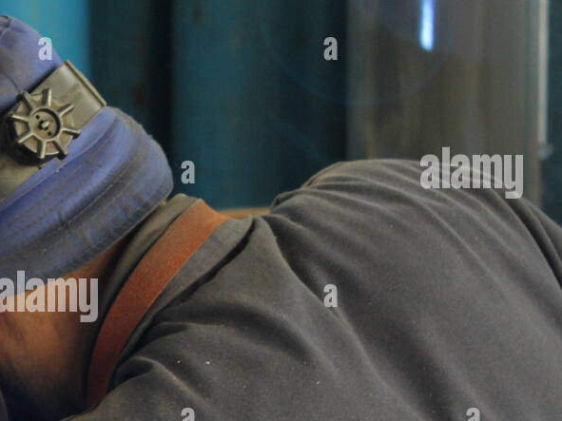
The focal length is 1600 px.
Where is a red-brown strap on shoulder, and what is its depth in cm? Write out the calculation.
Location: (146, 291)
Edges: (85, 400), (203, 202)
Size in the image = sqrt((203 - 85)^2 + (400 - 202)^2) = 230 px
Actual size: about 14.9 cm
Distance = focal length * actual size / size in the image = 1600 * 14.9 / 230 = 103.7 cm
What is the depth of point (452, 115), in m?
1.555
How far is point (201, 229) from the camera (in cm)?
105.3
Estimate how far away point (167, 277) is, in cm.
102.6
